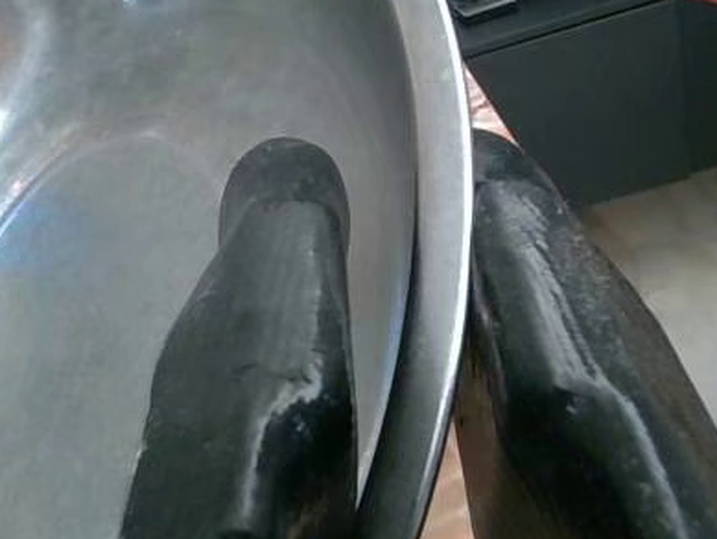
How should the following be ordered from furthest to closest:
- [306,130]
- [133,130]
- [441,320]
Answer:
[133,130] → [306,130] → [441,320]

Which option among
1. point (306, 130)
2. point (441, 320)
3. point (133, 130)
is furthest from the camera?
point (133, 130)

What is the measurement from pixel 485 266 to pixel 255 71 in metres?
0.090

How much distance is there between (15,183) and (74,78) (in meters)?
0.032

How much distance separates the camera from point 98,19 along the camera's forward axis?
0.566 feet

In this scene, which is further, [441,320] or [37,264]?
[37,264]

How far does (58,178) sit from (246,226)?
0.405 ft

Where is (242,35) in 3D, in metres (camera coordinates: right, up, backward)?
(-0.024, 0.048, -0.148)

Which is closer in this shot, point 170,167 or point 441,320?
point 441,320

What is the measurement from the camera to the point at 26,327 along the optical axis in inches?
6.61

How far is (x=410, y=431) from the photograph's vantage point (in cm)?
6.6

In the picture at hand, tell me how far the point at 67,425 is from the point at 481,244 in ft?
0.354

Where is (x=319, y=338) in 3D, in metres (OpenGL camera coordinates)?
(-0.003, -0.006, -0.062)

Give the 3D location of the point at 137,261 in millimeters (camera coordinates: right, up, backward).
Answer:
(-46, 2, -152)

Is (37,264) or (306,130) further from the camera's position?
(37,264)

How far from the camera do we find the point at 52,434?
14.9cm

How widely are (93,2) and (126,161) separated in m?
0.041

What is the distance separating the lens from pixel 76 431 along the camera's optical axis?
0.145m

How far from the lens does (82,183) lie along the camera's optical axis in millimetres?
174

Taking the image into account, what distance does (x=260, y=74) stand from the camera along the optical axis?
14.3 centimetres

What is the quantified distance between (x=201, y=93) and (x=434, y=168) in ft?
0.313

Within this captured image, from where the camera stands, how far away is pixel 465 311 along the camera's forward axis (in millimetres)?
68

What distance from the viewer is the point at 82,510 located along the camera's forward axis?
0.135 meters
